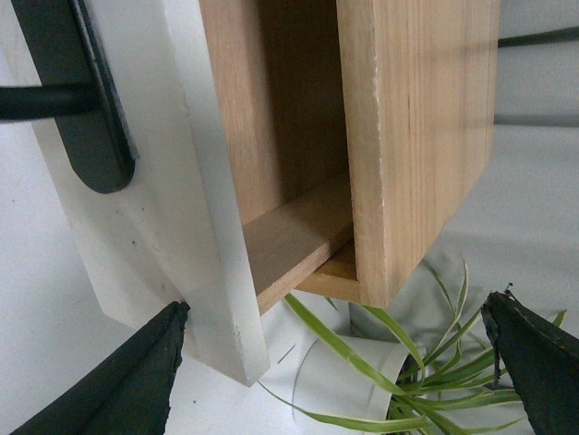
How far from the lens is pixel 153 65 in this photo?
0.242 feet

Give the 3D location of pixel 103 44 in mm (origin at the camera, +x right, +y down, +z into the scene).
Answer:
(-39, -36, 77)

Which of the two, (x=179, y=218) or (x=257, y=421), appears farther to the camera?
(x=257, y=421)

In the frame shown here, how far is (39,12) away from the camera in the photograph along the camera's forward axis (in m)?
0.078

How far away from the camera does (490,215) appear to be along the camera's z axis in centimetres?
39.6

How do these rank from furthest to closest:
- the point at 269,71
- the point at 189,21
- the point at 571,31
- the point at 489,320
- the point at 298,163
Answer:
1. the point at 571,31
2. the point at 298,163
3. the point at 269,71
4. the point at 489,320
5. the point at 189,21

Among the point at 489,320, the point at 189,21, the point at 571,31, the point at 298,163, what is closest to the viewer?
the point at 189,21

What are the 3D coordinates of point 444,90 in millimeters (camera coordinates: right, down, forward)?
(72, -59, 170)

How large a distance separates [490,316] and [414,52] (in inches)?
3.67

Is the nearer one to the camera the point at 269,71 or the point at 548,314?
the point at 269,71

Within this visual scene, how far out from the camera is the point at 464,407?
0.434 m

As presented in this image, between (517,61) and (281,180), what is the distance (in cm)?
27.1

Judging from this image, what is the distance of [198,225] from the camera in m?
0.086

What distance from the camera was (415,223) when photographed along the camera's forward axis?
0.495ft

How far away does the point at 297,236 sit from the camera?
0.530 feet

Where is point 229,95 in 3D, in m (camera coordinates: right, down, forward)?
(-0.028, -0.056, 0.170)

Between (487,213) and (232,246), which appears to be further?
(487,213)

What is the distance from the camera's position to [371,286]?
0.435ft

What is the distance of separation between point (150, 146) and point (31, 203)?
0.604 ft

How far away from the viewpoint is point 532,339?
3.23 inches

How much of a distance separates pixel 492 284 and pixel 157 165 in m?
0.432

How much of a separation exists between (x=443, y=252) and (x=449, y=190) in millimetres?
269

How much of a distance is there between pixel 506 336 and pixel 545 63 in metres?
0.322
